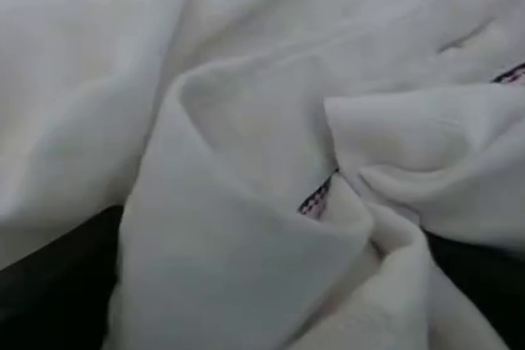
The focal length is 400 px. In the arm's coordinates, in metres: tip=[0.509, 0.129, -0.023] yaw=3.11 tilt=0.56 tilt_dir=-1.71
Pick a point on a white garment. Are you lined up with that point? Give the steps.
White garment: pixel (322, 202)
Going straight down, the gripper lands at: (263, 231)
Error right in the image ≈ 0.010 m
Error up in the image ≈ 0.006 m
Image right, in the arm's axes = (cos(yaw), sin(yaw)) = (cos(3.11), sin(3.11)) = (-1.000, 0.032)
Image up, in the arm's axes = (-sin(yaw), cos(yaw)) = (-0.032, -1.000)
Move = error right * image right + error up * image up = 0.010 * (-1.000, 0.032) + 0.006 * (-0.032, -1.000) = (-0.010, -0.006) m
Target = tip + move = (0.509, 0.129) + (-0.010, -0.006) = (0.499, 0.123) m
Length of the move = sqrt((-0.010)^2 + (-0.006)^2) = 0.012 m
Lined up (within 0.02 m)? 0.012 < 0.02, so yes
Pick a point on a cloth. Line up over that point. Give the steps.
Cloth: pixel (235, 222)
Going straight down, the gripper lands at: (263, 231)
Error right in the image ≈ -0.010 m
Error up in the image ≈ 0.001 m
Image right, in the arm's axes = (cos(yaw), sin(yaw)) = (cos(3.11), sin(3.11)) = (-1.000, 0.032)
Image up, in the arm's axes = (-sin(yaw), cos(yaw)) = (-0.032, -1.000)
Move = error right * image right + error up * image up = -0.010 * (-1.000, 0.032) + 0.001 * (-0.032, -1.000) = (0.010, -0.001) m
Target = tip + move = (0.509, 0.129) + (0.010, -0.001) = (0.519, 0.128) m
Length of the move = sqrt(0.010^2 + (-0.001)^2) = 0.010 m
Lined up to begin with (within 0.02 m)? 0.010 < 0.02, so yes
